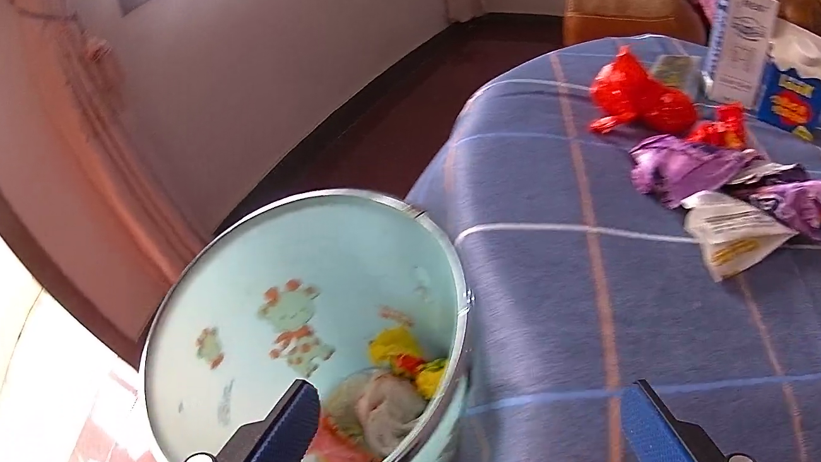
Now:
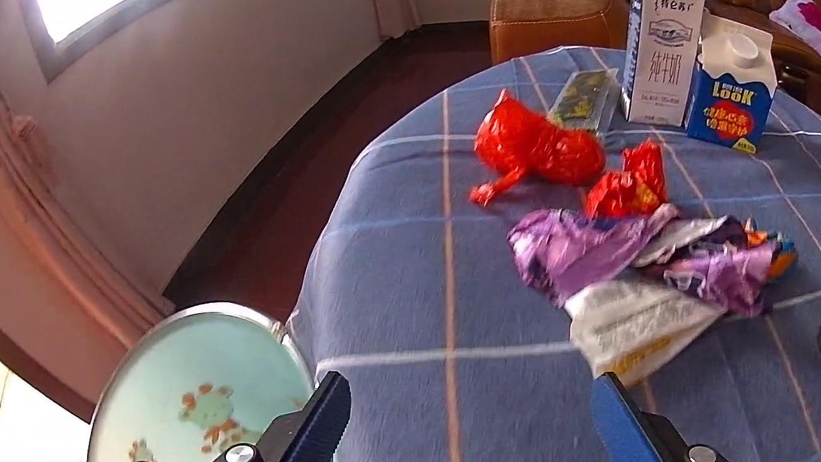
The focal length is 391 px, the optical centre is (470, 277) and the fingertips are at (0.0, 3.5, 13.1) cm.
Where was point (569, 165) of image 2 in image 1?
[670, 115]
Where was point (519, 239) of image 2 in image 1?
[642, 153]
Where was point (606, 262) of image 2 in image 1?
[711, 176]
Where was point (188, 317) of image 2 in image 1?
[294, 202]
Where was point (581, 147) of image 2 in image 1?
[682, 101]
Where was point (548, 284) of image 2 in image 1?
[665, 189]
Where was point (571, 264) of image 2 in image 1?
[685, 174]
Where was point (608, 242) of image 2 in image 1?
[713, 161]
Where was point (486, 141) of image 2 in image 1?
[603, 87]
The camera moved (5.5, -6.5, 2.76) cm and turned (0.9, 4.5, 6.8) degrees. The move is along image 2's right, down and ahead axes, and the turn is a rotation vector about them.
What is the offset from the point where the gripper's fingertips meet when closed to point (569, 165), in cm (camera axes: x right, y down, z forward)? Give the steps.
Match in image 1: (670, 115)
Lens distortion: too large to triangulate
Estimated depth: about 24.0 cm
Right of the camera: about 6.5 cm
Down from the camera: about -7.3 cm
Offset = (right, down, depth) - fingertips = (6.5, -7.3, 24.0) - (0.0, 3.5, 13.1) = (6.5, -10.8, 10.9) cm
Between the fingers? no
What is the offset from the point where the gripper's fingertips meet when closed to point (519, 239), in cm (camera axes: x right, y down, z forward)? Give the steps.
Match in image 1: (642, 153)
Lens distortion: too large to triangulate
Estimated depth: about 19.7 cm
Right of the camera = (x - centre x) * depth / focal length = (519 - 470) * 19.7 / 391 = 2.5 cm
Down from the camera = (y - centre y) * depth / focal length = (239 - 277) * 19.7 / 391 = -1.9 cm
Offset = (right, down, depth) - fingertips = (2.5, -1.9, 19.7) - (0.0, 3.5, 13.1) = (2.5, -5.4, 6.6) cm
Between the fingers? no
